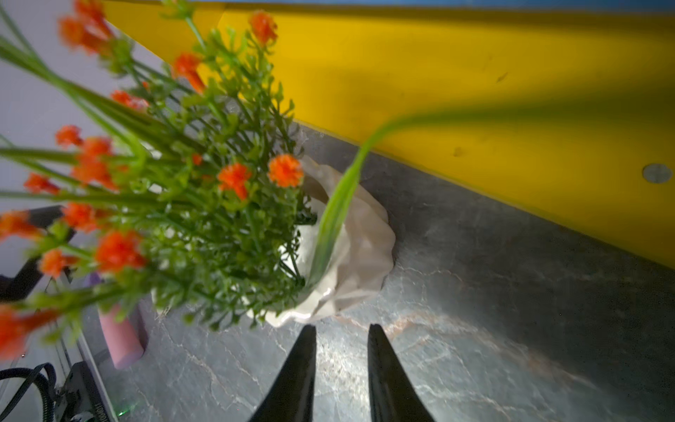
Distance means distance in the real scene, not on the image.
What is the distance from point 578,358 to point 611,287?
3.8cm

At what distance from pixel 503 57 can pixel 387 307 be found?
0.173 metres

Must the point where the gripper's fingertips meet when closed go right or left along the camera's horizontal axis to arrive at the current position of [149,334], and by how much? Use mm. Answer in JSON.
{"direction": "left", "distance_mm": 221}

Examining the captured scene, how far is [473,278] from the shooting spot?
14.7 cm

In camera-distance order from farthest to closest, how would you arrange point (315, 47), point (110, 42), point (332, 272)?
point (315, 47) → point (332, 272) → point (110, 42)

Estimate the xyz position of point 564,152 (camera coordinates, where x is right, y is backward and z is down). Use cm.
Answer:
(12.5, -13.1, -2.7)

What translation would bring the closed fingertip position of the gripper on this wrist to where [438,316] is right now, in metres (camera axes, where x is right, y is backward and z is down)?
(0.063, -0.056, 0.016)

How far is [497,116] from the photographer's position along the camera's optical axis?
0.149 m

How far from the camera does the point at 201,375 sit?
0.750 feet

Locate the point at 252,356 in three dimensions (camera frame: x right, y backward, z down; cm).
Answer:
(-7.6, -20.7, 12.4)

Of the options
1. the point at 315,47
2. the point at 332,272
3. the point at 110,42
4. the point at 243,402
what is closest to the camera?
the point at 110,42

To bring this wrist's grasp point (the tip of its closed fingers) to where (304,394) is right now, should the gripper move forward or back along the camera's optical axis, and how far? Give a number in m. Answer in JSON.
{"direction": "back", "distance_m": 0.019}

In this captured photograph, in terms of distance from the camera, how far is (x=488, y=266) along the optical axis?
145 millimetres

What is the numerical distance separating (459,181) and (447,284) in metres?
0.064

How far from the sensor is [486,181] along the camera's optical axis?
14.8 centimetres

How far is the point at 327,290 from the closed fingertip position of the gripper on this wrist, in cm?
1.9

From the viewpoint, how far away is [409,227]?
0.171 metres

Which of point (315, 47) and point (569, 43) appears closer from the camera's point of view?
point (569, 43)

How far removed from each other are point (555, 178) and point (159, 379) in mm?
385

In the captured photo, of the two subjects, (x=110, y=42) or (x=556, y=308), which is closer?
(x=110, y=42)

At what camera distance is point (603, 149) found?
12.4 centimetres

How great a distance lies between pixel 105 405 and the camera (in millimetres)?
287

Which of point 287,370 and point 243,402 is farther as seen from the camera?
point 243,402

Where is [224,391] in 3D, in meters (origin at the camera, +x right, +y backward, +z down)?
(-0.104, -0.213, 0.157)

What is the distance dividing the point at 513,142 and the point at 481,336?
0.358ft

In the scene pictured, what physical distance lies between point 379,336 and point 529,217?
118 mm

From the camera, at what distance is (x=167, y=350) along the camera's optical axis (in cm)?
25.7
